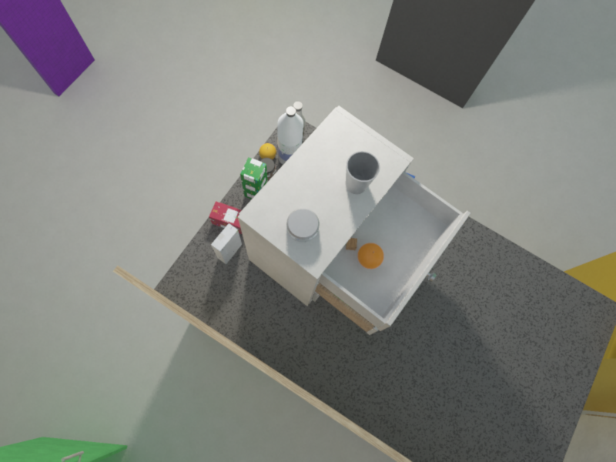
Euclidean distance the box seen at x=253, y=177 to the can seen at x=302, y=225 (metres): 0.42
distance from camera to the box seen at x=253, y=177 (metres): 1.50
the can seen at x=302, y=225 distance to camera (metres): 1.16
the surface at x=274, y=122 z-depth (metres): 2.70
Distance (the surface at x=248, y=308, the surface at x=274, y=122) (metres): 1.46
